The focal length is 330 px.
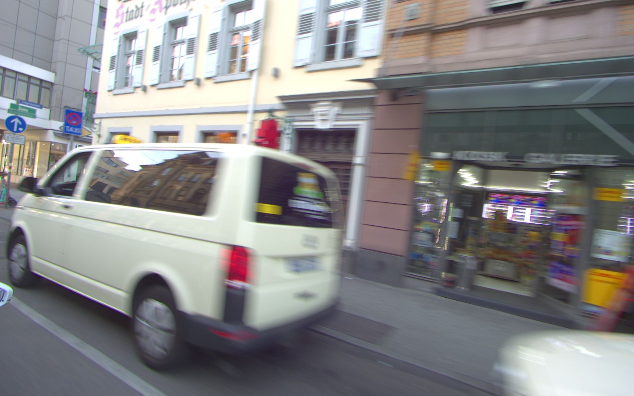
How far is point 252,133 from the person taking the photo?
891 centimetres

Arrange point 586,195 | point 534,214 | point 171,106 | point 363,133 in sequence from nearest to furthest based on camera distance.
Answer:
point 586,195 < point 363,133 < point 171,106 < point 534,214

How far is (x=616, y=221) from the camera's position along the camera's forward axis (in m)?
6.58

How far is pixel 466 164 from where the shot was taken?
6240mm

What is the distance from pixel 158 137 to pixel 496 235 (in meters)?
10.9

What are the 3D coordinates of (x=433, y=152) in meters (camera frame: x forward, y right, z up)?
(6.25, 2.20, 1.00)

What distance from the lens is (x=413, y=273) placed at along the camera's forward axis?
273 inches

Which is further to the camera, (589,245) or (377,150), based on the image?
(377,150)

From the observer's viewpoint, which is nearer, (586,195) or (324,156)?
(586,195)

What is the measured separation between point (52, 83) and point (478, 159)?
2914 cm

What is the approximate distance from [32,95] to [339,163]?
86.0ft

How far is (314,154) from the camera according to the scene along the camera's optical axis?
7.99 meters

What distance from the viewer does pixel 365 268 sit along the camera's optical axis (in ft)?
22.2

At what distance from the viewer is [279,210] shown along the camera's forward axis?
2.64m

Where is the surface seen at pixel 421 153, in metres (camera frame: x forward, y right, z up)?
(6.37, 2.02, 1.01)

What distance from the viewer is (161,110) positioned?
10933mm

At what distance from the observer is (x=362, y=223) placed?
7.10 m

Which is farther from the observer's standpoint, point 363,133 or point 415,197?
point 363,133

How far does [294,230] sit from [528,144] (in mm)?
4687

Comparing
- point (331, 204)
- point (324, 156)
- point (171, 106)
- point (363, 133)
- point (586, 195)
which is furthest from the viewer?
point (171, 106)

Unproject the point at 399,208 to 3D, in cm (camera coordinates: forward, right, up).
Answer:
(645, 161, -2)

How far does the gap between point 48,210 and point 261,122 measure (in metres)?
5.59

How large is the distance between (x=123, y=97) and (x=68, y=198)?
10213mm
